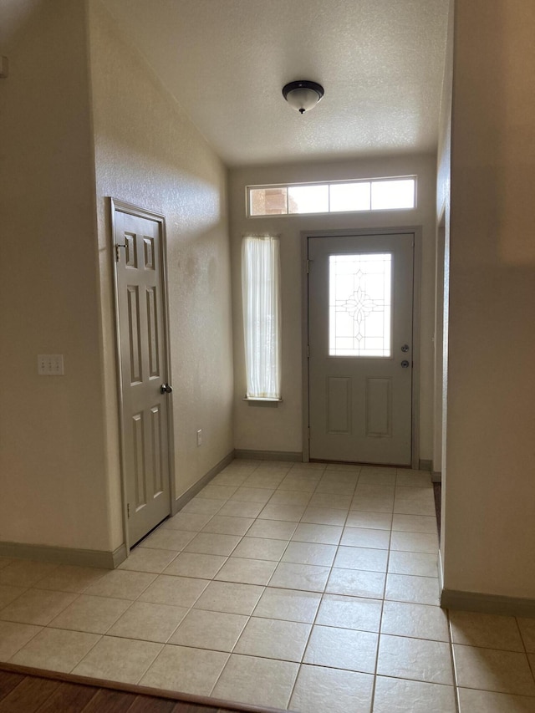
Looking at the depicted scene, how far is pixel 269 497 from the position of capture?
4023 millimetres

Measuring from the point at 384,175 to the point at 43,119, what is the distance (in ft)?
9.22

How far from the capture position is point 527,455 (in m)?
2.41

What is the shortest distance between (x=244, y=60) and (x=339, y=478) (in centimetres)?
314

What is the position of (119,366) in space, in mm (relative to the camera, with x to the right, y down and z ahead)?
(-826, 56, 2971)

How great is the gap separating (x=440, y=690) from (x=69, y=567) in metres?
2.00

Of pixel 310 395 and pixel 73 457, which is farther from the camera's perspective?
pixel 310 395

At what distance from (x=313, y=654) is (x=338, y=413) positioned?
273cm

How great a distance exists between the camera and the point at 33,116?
9.17ft

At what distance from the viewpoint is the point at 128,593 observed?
2699 mm

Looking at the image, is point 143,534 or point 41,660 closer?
point 41,660

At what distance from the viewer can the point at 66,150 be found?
277 centimetres

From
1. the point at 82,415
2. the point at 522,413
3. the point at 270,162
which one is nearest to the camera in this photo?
the point at 522,413

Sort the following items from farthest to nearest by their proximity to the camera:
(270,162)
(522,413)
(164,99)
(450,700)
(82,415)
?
(270,162) → (164,99) → (82,415) → (522,413) → (450,700)

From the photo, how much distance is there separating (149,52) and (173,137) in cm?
59

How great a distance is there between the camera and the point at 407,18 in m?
2.77

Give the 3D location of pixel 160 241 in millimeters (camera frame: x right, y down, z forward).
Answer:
(-702, -760, 3516)

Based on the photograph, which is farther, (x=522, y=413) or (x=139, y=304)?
(x=139, y=304)

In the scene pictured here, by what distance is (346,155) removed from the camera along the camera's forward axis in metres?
4.50

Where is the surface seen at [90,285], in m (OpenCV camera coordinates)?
(-0.93, -0.37, 2.80)

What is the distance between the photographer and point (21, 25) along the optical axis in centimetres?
270

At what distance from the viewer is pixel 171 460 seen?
3656 mm

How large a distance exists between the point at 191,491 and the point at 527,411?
2.49 metres
